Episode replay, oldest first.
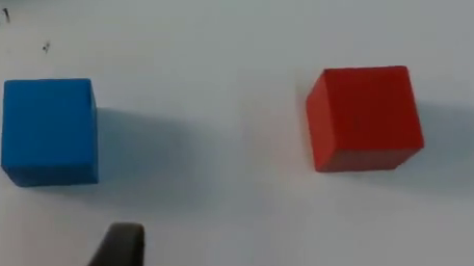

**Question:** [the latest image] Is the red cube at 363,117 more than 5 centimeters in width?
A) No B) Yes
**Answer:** B

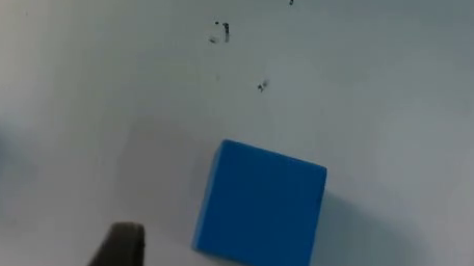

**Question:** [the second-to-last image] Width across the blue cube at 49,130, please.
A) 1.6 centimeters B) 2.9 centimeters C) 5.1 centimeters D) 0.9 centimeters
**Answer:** C

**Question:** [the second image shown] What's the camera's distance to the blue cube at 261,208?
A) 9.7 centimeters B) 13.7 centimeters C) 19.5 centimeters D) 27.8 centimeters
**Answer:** D

